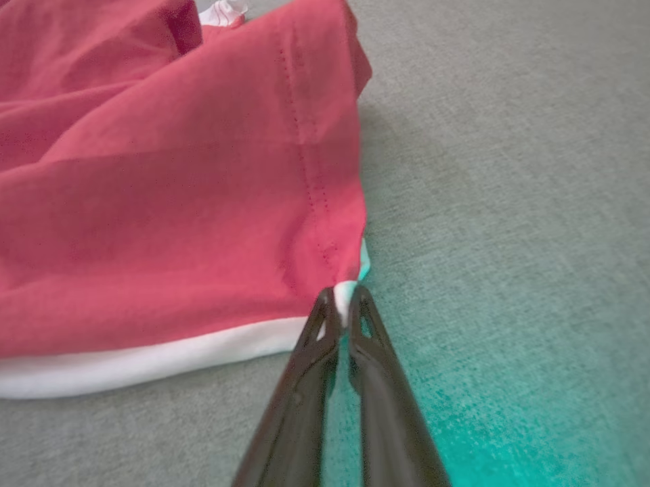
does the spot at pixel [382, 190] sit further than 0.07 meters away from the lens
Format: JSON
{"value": true}

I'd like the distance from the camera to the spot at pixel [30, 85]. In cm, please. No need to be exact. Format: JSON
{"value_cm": 12}

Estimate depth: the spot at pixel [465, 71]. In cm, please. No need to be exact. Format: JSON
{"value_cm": 17}

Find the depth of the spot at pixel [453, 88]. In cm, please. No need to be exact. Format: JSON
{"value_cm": 16}

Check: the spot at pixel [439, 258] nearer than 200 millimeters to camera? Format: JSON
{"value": true}

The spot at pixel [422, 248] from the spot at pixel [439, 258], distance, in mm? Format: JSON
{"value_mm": 7}

